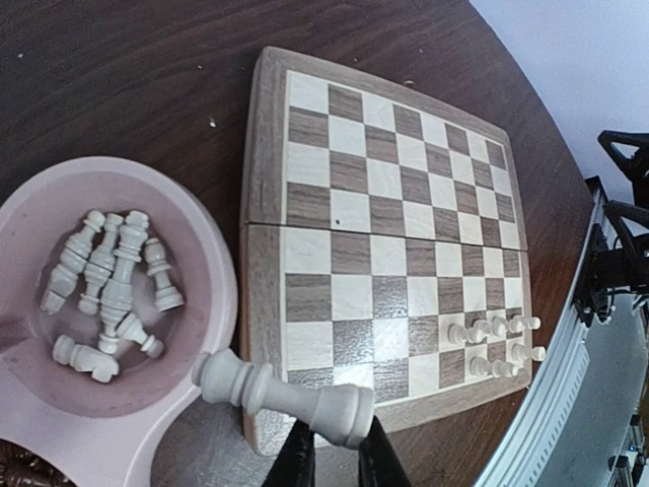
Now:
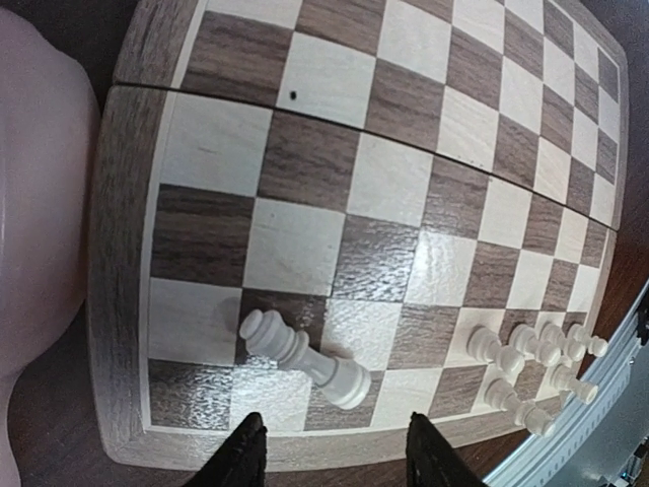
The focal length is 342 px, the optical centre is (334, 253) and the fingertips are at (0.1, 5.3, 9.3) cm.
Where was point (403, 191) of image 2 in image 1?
[394, 259]
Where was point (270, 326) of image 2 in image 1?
[348, 339]
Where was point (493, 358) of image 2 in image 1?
[465, 338]
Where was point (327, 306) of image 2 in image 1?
[372, 324]
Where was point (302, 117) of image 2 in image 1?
[343, 232]
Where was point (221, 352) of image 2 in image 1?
[326, 359]
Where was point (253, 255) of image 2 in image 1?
[334, 303]
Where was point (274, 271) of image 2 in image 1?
[345, 309]
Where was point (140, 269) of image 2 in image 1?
[280, 319]
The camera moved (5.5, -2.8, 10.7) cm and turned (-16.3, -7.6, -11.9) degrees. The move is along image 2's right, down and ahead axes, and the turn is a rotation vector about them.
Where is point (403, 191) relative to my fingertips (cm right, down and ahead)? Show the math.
In image 1: (394, 259)
Lens distortion: small
Without the rotation = (394, 259) rotated by (16.3, 7.6, 11.9) degrees = (453, 177)
Shift in x = 453 − 403 = 50 px
Pixels from centre = 453 − 334 = 119 px
Depth = (focal length × move right − pixels from centre × move ahead) / shift = (342 × 5.5 − 119 × 10.7) / 50 = (1881 − 1273.3) / 50 = 607.7 / 50 = 12.2 cm
Right of the camera = (x − centre x) × depth / focal length = (403 − 334) × 12.2 / 342 = 2.5 cm
Down from the camera = (y − centre y) × depth / focal length = (191 − 253) × 12.2 / 342 = -2.2 cm
From the fingertips = (right, down, depth) − fingertips = (2.5, -2.2, 12.2) − (0.1, 5.3, 9.3) = (2.4, -7.5, 2.9) cm
Between the fingers? no
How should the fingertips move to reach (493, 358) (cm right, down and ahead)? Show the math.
In image 1: (465, 338)
Lens distortion: large, but it has little effect on this depth
Without the rotation = (465, 338) rotated by (16.3, 7.6, 11.9) degrees = (502, 272)
Shift in y = 272 − 358 = -86 px
Pixels from centre = 272 − 253 = 19 px
Depth = (focal length × move down − pixels from centre × move ahead) / shift = (342 × (-2.8) − 19 × 10.7) / (-86) = (-957.6 − 203.3) / (-86) = -1160.9 / (-86) = 13.5 cm
Right of the camera ≈ 7.0 cm
Down from the camera ≈ 4.6 cm
From the fingertips = (right, down, depth) − fingertips = (7.0, 4.6, 13.5) − (0.1, 5.3, 9.3) = (6.9, -0.7, 4.2) cm
Between the fingers? no
